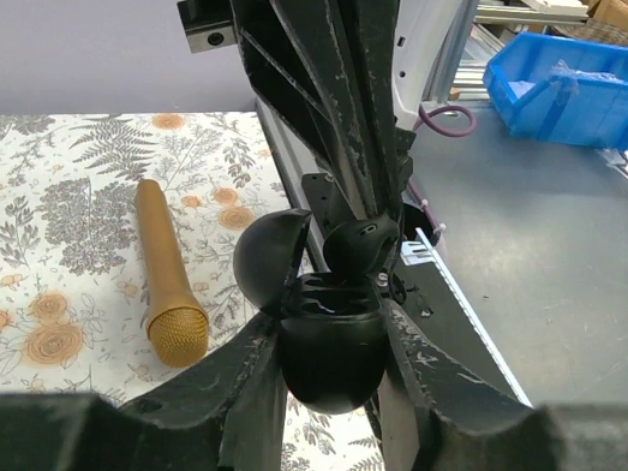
Which of the black oval charging case @ (x=333, y=362) and the surface at (x=119, y=326) is at the front, depth-wise?
That's the black oval charging case @ (x=333, y=362).

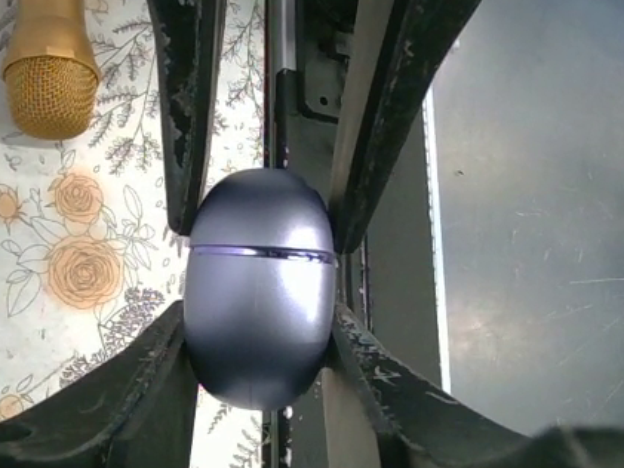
Which of the surface at (x=390, y=160) and the surface at (x=503, y=283) is at the front, depth-wise?
That's the surface at (x=390, y=160).

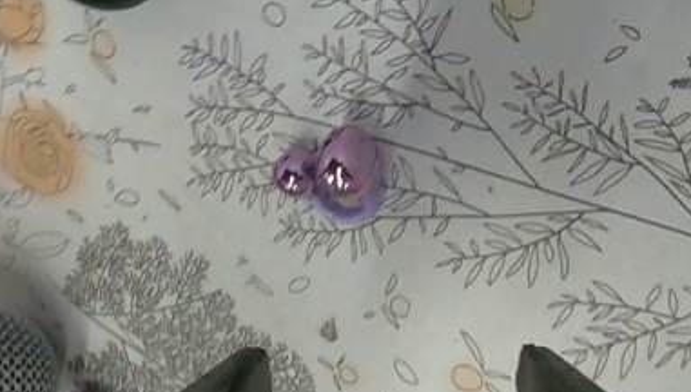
Which of the surface at (x=526, y=391) and the surface at (x=234, y=115) is at the front, depth-wise?
That's the surface at (x=526, y=391).

